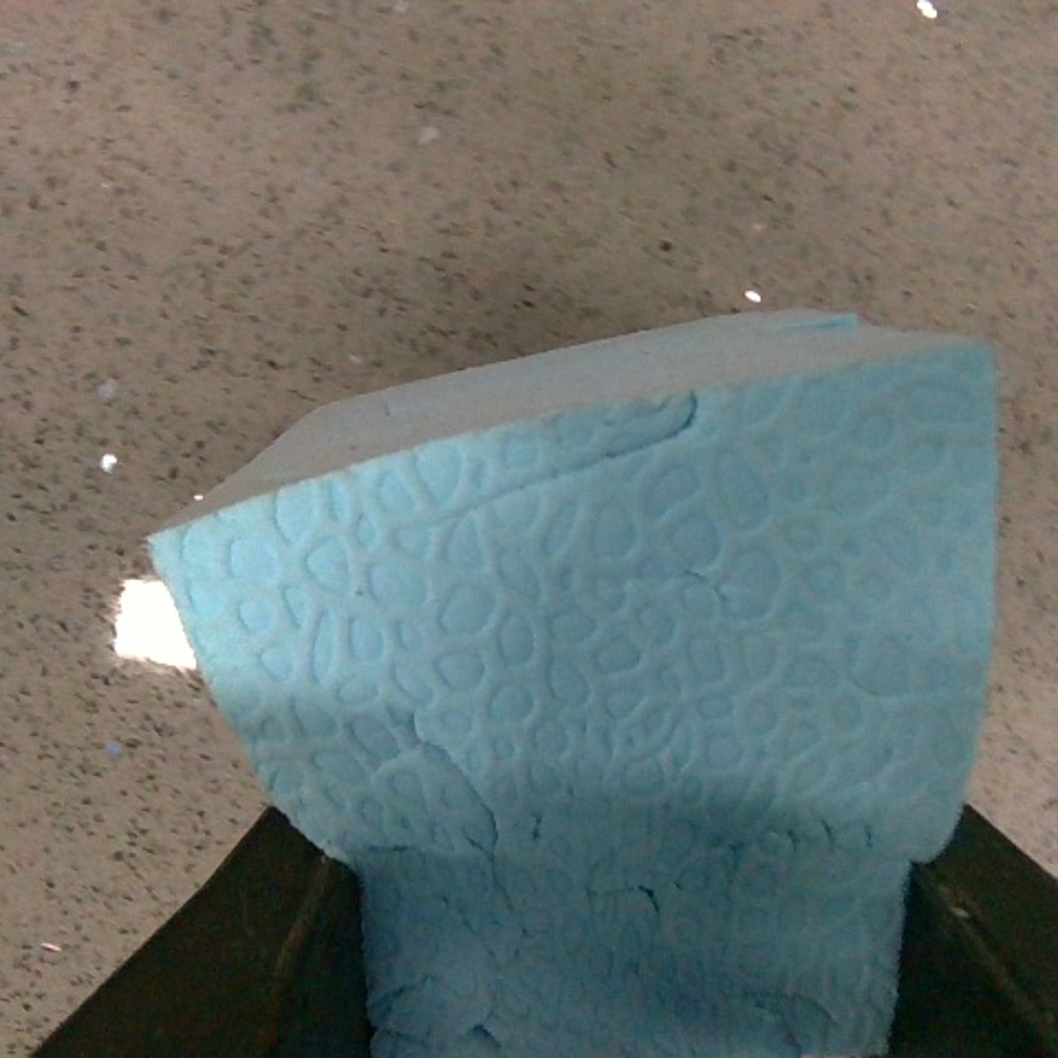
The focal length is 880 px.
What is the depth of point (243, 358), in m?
0.206
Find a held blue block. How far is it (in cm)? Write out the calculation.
Pixel: (624, 706)
Edge pixels: (208, 684), (986, 684)
Apparent size = 986 - 208 = 778 px
Real size: about 6.0 cm
Distance = focal length * real size / apparent size = 880 * 6.0 / 778 = 6.8 cm
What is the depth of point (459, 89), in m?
0.208
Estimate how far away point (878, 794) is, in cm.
6.9
